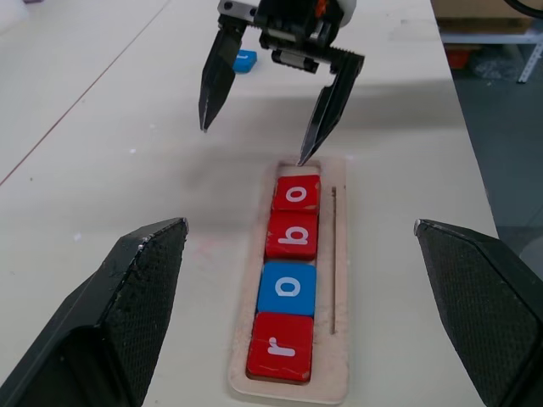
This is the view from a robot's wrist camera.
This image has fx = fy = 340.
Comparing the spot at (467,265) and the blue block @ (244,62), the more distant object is the blue block @ (244,62).
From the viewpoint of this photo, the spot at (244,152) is 27.5 centimeters away.
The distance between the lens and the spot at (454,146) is 26.4 centimeters.
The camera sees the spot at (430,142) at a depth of 26.9 centimeters.
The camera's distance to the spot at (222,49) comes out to 23.7 centimeters.
